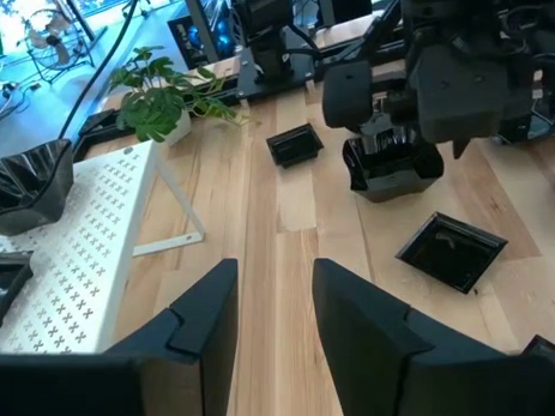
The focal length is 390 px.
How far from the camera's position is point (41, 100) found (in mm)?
3524

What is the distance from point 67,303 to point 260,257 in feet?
0.665

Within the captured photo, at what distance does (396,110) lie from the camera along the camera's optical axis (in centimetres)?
31.7

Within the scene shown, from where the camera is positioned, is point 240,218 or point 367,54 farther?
point 367,54

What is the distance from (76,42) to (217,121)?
13.638ft

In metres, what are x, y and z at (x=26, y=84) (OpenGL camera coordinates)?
(-2.600, 1.285, -3.795)

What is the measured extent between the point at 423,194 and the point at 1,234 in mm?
393

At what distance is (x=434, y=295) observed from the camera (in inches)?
12.91

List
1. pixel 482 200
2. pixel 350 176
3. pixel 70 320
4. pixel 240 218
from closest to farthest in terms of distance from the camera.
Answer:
pixel 70 320 → pixel 482 200 → pixel 350 176 → pixel 240 218

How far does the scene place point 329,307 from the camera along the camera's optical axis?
0.304 ft

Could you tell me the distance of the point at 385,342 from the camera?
66 mm

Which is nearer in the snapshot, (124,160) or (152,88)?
(124,160)

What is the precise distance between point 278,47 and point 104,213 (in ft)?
1.303

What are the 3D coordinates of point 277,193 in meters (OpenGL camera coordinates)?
(-0.001, 0.017, -0.464)

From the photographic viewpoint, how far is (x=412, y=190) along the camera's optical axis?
0.400 meters

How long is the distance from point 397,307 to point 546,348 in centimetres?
25.5

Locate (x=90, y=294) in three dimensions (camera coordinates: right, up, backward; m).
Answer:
(-0.122, -0.056, -0.242)

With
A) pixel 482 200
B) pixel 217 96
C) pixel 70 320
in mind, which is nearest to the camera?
pixel 70 320

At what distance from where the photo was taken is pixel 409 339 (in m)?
0.065

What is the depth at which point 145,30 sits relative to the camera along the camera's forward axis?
3.715 m

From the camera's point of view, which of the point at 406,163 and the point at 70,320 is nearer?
the point at 70,320

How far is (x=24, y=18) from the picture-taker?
12.514 feet

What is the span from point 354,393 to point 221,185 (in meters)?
0.440
